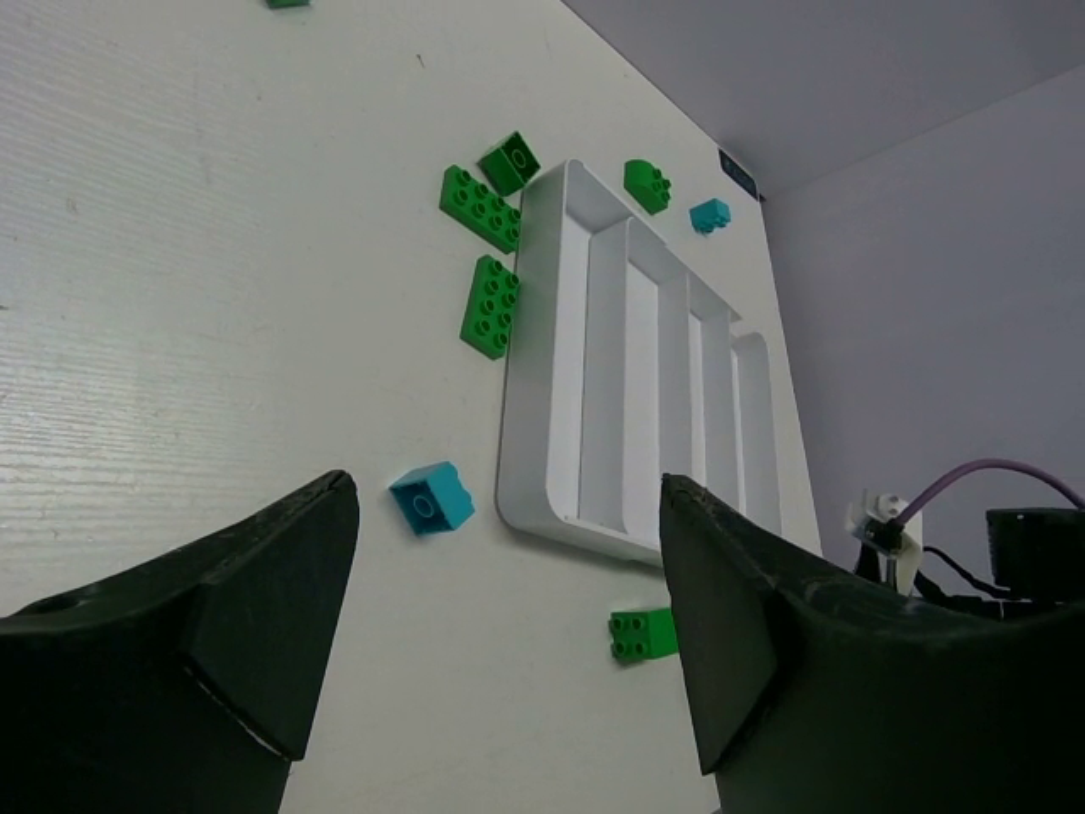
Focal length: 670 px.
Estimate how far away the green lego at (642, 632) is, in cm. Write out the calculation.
True size ≈ 3.2 cm
Opposite edges: (639, 612), (646, 660)
Size in the image = √((646 − 639)² + (660 − 612)²) = 49 px
Depth = focal length × true size / size in the image = 670 × 3.2 / 49 = 43.8 cm
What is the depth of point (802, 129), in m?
0.818
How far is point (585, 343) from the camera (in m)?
0.510
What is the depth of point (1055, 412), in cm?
70.7
